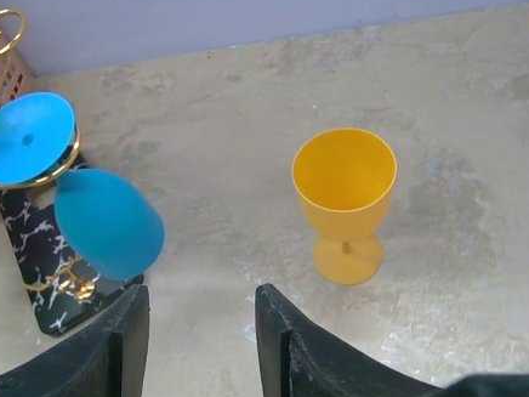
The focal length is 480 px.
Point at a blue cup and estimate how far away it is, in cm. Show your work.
Position in the image: (112, 226)
Edges: (75, 251), (137, 189)
Size in the image = √((137 - 75)² + (251 - 189)²) = 88 px
Actual size ≈ 7.4 cm
Depth = focal length · actual size / size in the image = 480 · 7.4 / 88 = 40.4 cm
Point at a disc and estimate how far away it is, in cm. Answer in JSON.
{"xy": [24, 137], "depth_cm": 32.5}
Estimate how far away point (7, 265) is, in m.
0.653
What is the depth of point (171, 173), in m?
0.652
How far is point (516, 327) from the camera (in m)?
0.453
